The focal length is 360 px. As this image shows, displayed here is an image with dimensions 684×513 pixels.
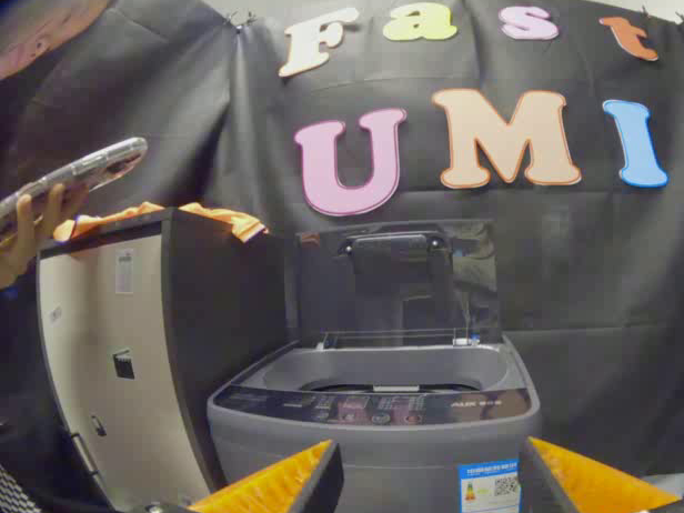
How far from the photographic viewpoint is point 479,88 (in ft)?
2.508

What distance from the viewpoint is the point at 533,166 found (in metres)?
0.704

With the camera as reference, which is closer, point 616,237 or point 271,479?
point 271,479

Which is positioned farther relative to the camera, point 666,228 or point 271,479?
point 666,228

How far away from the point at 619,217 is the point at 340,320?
65.8 cm

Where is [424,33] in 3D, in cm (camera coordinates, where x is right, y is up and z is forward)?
(17.4, 73.8, 83.7)

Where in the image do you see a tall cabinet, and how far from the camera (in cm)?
[143,371], 39.3 cm

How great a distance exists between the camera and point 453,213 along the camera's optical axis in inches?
30.11

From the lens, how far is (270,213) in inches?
36.97

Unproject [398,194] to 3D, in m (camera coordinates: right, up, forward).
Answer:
(0.122, 0.162, 0.813)

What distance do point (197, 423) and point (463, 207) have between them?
68.4 centimetres

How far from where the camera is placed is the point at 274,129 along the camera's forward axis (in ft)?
3.146

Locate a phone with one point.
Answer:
(72, 178)

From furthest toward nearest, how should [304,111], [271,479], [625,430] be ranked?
[304,111], [625,430], [271,479]

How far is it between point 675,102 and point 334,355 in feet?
3.672

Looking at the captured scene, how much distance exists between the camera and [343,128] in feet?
2.866

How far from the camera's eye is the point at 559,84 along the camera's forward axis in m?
0.700

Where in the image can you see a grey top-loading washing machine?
[393, 439]

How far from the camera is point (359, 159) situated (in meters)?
0.852

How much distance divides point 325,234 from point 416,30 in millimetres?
768
